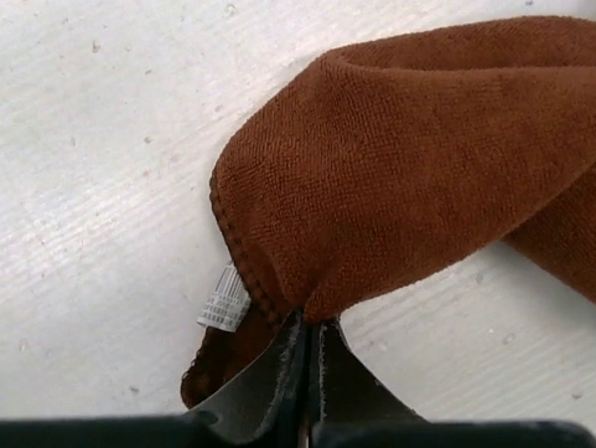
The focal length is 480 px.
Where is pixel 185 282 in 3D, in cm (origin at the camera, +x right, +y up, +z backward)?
(-3.6, -1.9, -15.8)

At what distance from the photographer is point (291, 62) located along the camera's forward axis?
157mm

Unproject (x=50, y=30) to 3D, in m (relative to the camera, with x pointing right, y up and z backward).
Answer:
(-0.074, 0.058, -0.152)

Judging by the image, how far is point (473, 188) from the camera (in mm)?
120

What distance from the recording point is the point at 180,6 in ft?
0.504

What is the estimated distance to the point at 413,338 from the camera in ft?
0.537

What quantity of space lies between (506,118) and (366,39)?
5.9 cm

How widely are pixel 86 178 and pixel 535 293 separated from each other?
15.6 cm

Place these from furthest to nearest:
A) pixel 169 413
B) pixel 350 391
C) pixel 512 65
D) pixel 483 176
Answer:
pixel 169 413 > pixel 512 65 > pixel 483 176 > pixel 350 391

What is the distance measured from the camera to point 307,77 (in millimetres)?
143

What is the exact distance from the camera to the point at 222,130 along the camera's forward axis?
0.513 feet

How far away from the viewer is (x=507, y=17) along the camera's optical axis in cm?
16.0

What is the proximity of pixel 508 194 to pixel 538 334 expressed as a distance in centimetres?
7.6

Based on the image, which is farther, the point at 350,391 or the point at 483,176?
the point at 483,176

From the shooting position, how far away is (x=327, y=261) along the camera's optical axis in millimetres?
136

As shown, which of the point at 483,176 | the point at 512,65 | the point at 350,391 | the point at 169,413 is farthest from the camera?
the point at 169,413

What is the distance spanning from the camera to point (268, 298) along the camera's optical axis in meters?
0.148

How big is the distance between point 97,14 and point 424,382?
0.159 metres

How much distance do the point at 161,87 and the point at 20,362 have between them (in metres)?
0.096

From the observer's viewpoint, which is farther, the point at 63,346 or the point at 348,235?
the point at 63,346

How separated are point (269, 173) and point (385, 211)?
3.5 cm

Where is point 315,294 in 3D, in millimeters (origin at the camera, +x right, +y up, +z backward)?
(5, -20, -137)
